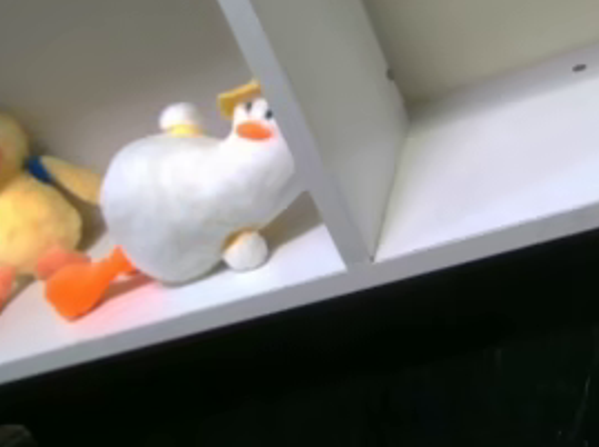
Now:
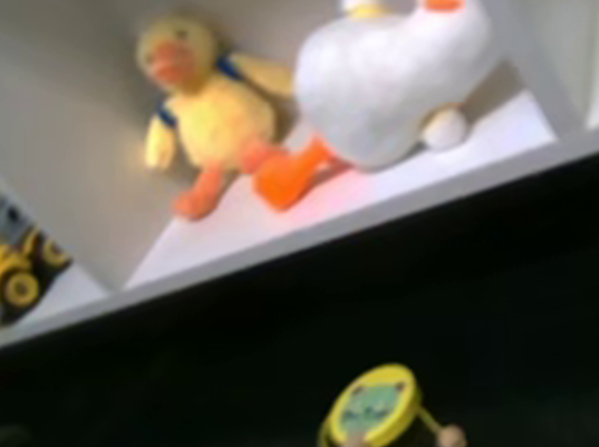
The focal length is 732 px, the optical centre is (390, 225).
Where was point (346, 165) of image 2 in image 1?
[146, 278]
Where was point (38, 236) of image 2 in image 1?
out of view
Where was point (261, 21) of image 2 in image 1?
[80, 126]
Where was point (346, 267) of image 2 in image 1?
[139, 386]
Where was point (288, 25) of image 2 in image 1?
[108, 133]
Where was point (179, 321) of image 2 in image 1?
out of view
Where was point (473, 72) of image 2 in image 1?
[276, 199]
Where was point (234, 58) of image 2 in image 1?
[46, 160]
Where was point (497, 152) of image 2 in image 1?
[293, 277]
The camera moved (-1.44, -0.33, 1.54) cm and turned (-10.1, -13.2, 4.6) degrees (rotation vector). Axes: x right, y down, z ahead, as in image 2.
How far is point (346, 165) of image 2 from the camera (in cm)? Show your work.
Match in image 1: (146, 278)
Lens distortion: small
Without the rotation = (146, 278) rotated by (10.1, 13.2, -4.6) degrees = (323, 161)
Disparity in x = 323 − 346 = -23 px
Pixels from centre = 323 − 390 = -67 px
Depth = (focal length × move right − pixels from centre × move ahead) ÷ disparity = (732 × (-1.44) − (-67) × 1.54) ÷ (-23) = (-1054.08 − (-103.18)) ÷ (-23) = -950.9 ÷ (-23) = 41.3 cm
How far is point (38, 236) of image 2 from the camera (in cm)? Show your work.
Match in image 1: out of view, so can't triangulate
Depth by eye ≈ 55.3 cm
